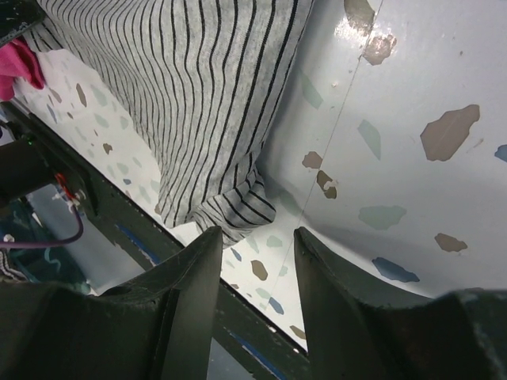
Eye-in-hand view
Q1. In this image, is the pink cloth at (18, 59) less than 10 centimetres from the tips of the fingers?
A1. no

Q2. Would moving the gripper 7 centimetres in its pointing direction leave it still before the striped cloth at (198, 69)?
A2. no

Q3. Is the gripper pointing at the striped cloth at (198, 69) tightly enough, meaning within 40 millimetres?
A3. no

